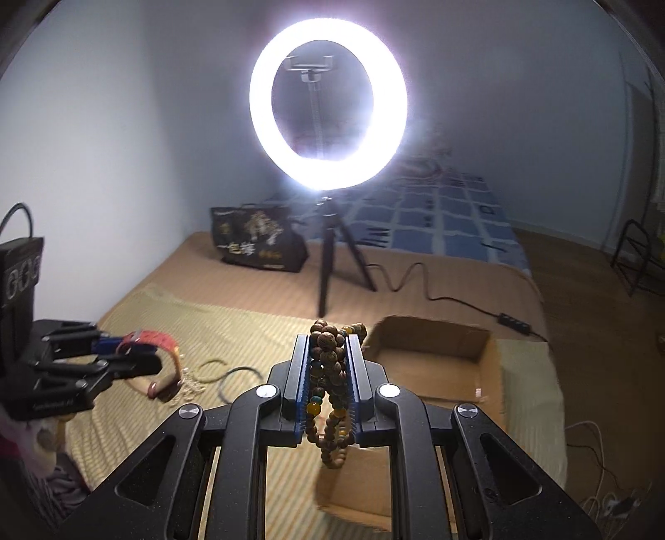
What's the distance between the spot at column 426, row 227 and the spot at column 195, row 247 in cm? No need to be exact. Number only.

70

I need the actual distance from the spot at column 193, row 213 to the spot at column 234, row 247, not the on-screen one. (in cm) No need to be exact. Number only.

32

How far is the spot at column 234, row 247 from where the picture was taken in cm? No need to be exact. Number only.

58

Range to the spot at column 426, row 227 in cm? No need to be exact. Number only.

72

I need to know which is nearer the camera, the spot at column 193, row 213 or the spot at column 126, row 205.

spot at column 126, row 205

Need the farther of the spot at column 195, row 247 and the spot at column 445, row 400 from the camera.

spot at column 195, row 247

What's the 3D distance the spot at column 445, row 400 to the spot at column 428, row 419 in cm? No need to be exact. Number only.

28

